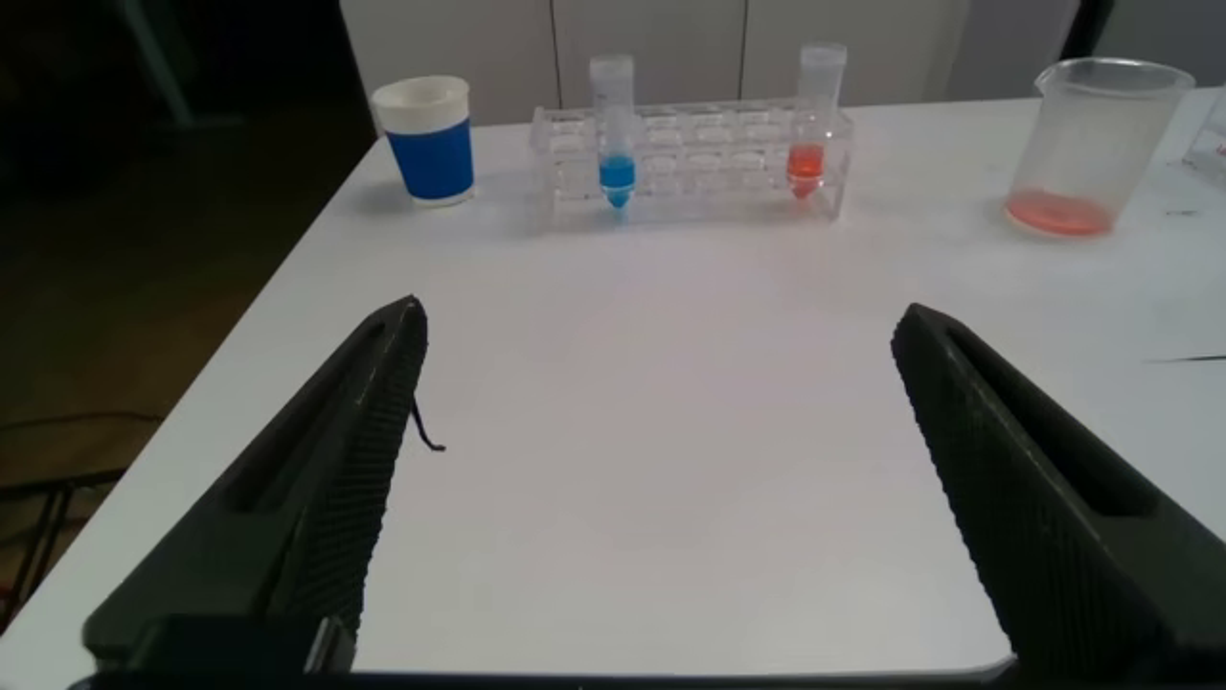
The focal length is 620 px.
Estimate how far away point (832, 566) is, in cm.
26.7
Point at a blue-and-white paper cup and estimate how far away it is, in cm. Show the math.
Location: (418, 104)
Opposite edges: (419, 76), (426, 204)
Size in the image = √((426 - 419)² + (204 - 76)²) = 128 px
Actual size ≈ 10.9 cm
Depth = focal length × actual size / size in the image = 620 × 10.9 / 128 = 52.8 cm
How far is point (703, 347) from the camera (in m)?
0.379
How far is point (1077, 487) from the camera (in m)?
0.079
